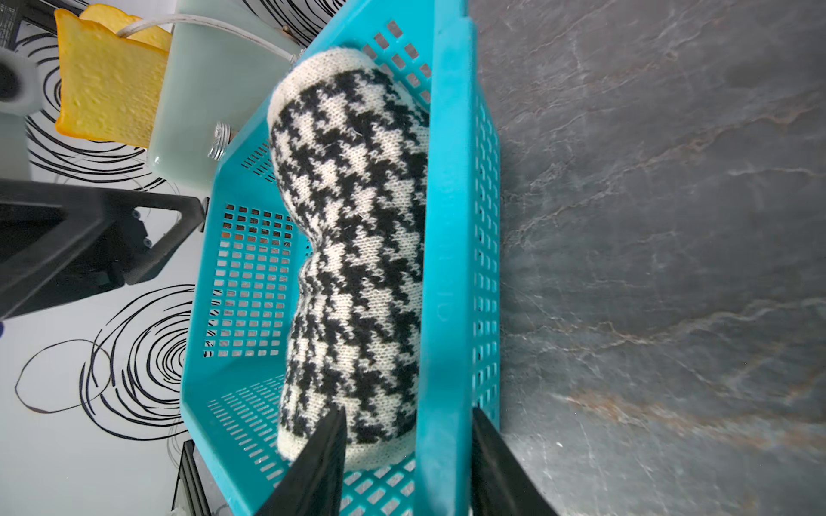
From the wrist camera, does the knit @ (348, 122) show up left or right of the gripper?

left

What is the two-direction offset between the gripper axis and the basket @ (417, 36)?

0.2 inches right and 4.7 inches up

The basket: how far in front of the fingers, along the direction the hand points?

5.5 inches

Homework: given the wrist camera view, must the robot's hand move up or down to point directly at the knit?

up

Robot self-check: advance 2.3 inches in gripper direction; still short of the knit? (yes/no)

yes

